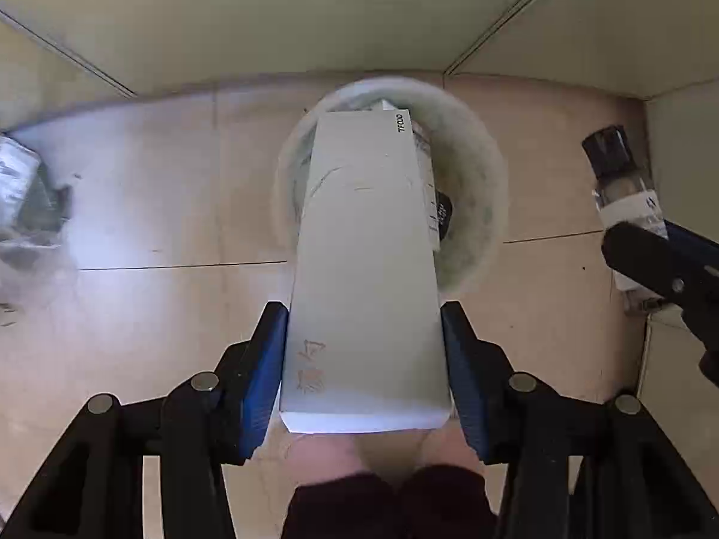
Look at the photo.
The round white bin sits 28 centimetres from the camera.
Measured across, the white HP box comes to 4 centimetres.
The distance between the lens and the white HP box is 10 centimetres.
